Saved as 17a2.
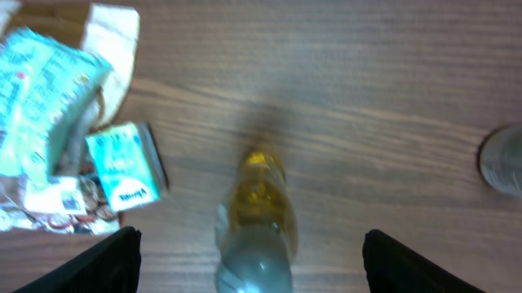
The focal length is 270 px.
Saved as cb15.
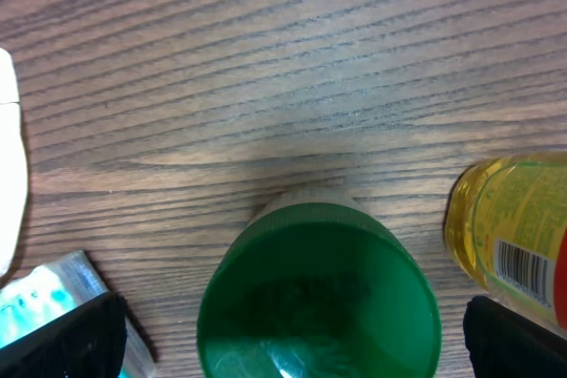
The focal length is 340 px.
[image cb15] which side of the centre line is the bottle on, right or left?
right
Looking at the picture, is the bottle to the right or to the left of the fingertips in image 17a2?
right
